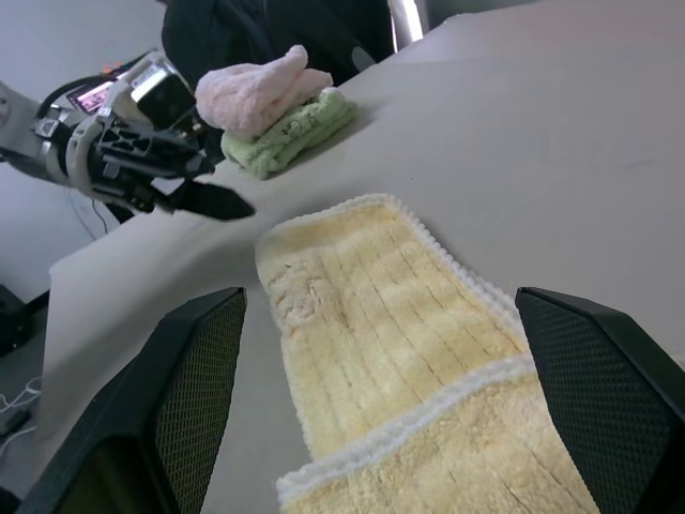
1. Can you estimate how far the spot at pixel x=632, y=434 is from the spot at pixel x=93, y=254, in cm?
60.3 centimeters
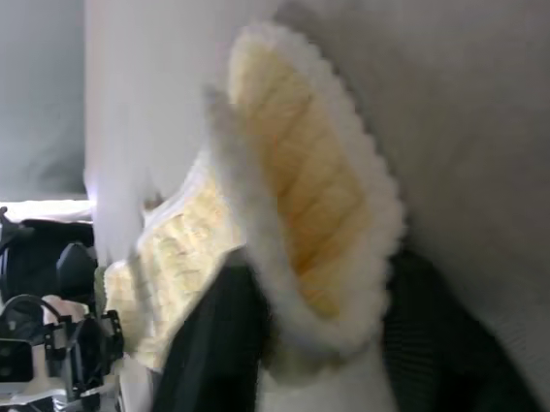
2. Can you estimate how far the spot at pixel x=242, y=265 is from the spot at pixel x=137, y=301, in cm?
32.5 centimeters
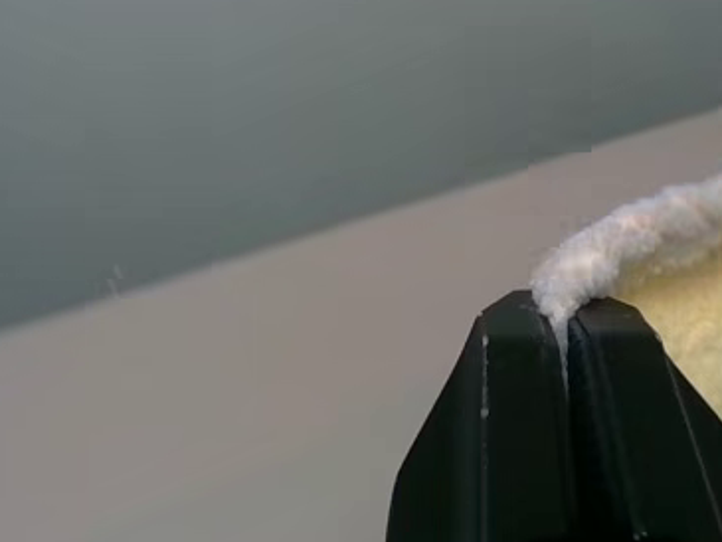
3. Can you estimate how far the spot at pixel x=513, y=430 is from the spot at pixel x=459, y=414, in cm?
0.6 centimeters
